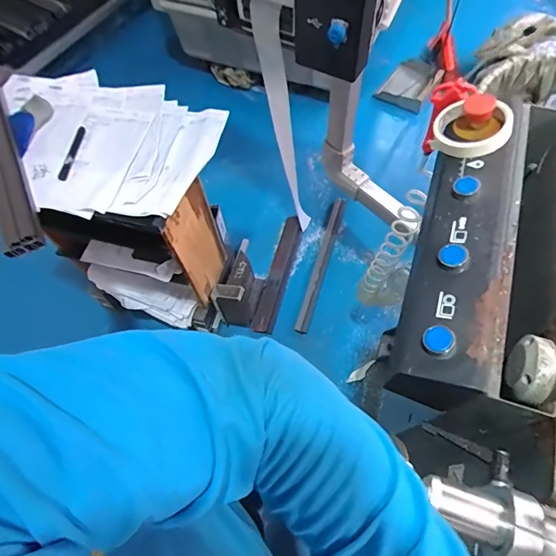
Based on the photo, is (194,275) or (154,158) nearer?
(154,158)

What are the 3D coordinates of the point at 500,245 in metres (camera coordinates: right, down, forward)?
(0.243, -0.035, 0.444)

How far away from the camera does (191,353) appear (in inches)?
10.11

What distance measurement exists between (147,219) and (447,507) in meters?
0.70

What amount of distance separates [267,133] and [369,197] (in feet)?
2.83

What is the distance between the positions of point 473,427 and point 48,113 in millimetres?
1084

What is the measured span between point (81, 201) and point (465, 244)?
0.77 m

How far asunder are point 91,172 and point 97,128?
0.405ft

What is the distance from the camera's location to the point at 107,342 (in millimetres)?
257

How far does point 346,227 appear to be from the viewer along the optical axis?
1.74 metres

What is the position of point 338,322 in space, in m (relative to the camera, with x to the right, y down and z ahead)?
(0.230, 0.171, 1.556)

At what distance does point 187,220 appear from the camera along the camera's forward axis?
1091mm

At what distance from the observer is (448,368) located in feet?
1.30

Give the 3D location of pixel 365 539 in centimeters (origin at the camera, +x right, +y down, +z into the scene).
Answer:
(4.9, 14.7, 22.8)

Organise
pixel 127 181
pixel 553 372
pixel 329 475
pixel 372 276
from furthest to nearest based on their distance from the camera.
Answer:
pixel 372 276, pixel 127 181, pixel 553 372, pixel 329 475

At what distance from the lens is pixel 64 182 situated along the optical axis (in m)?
0.88

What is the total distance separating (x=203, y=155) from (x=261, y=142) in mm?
1086

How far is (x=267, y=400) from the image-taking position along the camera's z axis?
0.25 m

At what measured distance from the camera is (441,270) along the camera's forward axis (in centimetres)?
45.8

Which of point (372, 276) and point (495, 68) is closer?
point (372, 276)

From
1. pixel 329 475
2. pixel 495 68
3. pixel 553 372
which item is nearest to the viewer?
pixel 329 475

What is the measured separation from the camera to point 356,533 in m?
0.23
